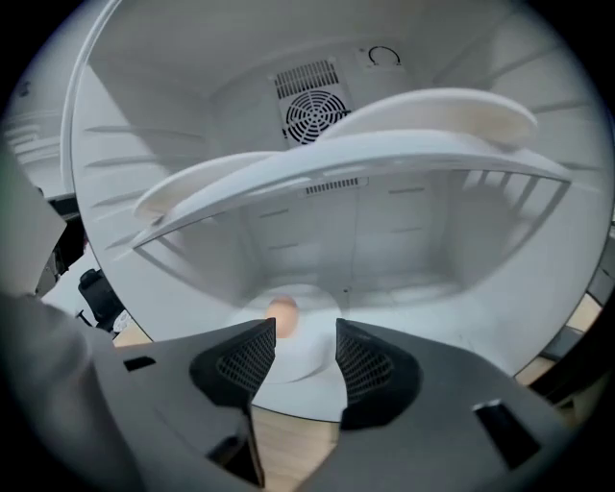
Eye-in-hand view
1. Let me know the depth of the white plate at pixel (306, 336). Answer in cm. Return JSON.
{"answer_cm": 16.3}
2. which one is more distant the point at (397, 318) or the point at (311, 258)
Return JSON.
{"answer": "point at (311, 258)"}
3. Compute the norm of the vector from the point at (252, 288) to the white plate at pixel (306, 336). Answer in cm. Return JSON.
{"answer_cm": 15.0}
